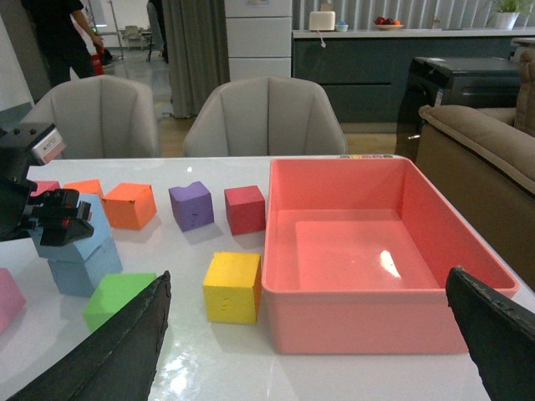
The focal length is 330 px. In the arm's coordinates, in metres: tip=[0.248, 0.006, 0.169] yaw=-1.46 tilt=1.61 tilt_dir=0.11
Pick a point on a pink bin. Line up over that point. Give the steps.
Pink bin: at (351, 322)
Spot straight below the gripper: below the picture
Error right in the picture: about 0.068 m
Error up in the picture: about 0.161 m
Picture right, in the arm's axes = (cos(yaw), sin(yaw)) = (cos(-1.46), sin(-1.46)) = (0.111, -0.994)
Picture up, in the arm's axes = (-sin(yaw), cos(yaw)) = (0.994, 0.111)
Move = error right * picture right + error up * picture up = 0.068 * (0.111, -0.994) + 0.161 * (0.994, 0.111) = (0.168, -0.050) m
New position = tip + move = (0.248, 0.006) + (0.168, -0.050) = (0.416, -0.044) m
Distance to move = sqrt(0.168^2 + (-0.050)^2) = 0.175 m
Lined up already (within 0.02 m)? 0.175 >= 0.02, so no
